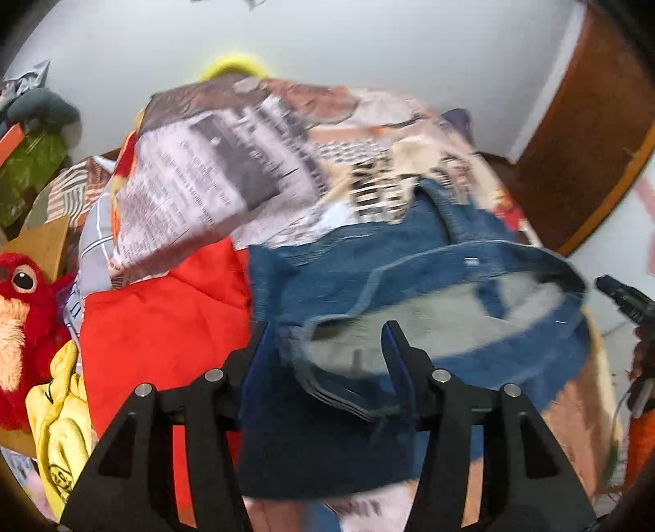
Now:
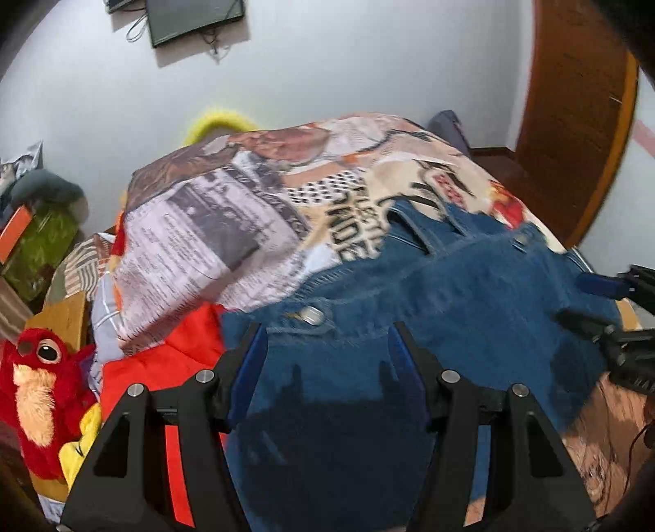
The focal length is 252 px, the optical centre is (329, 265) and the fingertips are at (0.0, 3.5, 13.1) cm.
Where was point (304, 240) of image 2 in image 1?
[324, 195]
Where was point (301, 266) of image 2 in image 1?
[318, 219]
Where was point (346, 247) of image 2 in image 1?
[365, 210]
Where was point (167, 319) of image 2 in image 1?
[171, 251]
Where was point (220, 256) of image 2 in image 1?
[239, 193]
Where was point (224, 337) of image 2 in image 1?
[249, 275]
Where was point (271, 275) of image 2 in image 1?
[285, 222]
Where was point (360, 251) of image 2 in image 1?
[379, 216]
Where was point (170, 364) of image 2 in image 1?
[176, 299]
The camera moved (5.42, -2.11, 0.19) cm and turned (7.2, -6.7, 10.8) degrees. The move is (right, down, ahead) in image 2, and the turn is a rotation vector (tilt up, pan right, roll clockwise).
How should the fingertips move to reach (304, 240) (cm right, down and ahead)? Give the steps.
Match in image 1: (324, 195)
Lens distortion: small
Corrected for the turn = (324, 195) rotated by (-7.2, 6.7, -10.8) degrees = (343, 227)
Parallax in x = 343 - 304 = 39 px
Pixels from centre = 343 - 329 = 14 px
Depth = (focal length * move right - pixels from centre * move ahead) / parallax = (252 * 5.42 - 14 * 0.19) / 39 = (1365.84 - 2.66) / 39 = 1363.18 / 39 = 35.0 cm
Right of the camera = (x - centre x) * depth / focal length = (304 - 329) * 35.0 / 252 = -3.5 cm
Down from the camera = (y - centre y) * depth / focal length = (240 - 265) * 35.0 / 252 = -3.5 cm
From the fingertips = (right, down, depth) - fingertips = (-3.5, -3.5, 35.0) - (0.0, 3.5, 13.1) = (-3.5, -7.0, 21.9) cm
Is that point where the fingertips would close? no
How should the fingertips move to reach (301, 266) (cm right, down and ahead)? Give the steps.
Match in image 1: (318, 219)
Lens distortion: small
Corrected for the turn = (318, 219) rotated by (-7.2, 6.7, -10.8) degrees = (342, 251)
Parallax in x = 342 - 301 = 41 px
Pixels from centre = 342 - 329 = 13 px
Depth = (focal length * move right - pixels from centre * move ahead) / parallax = (252 * 5.42 - 13 * 0.19) / 41 = (1365.84 - 2.47) / 41 = 1363.37 / 41 = 33.3 cm
Right of the camera = (x - centre x) * depth / focal length = (301 - 329) * 33.3 / 252 = -3.7 cm
Down from the camera = (y - centre y) * depth / focal length = (266 - 265) * 33.3 / 252 = 0.1 cm
From the fingertips = (right, down, depth) - fingertips = (-3.7, 0.1, 33.3) - (0.0, 3.5, 13.1) = (-3.7, -3.4, 20.2) cm
Is that point where the fingertips would close? no
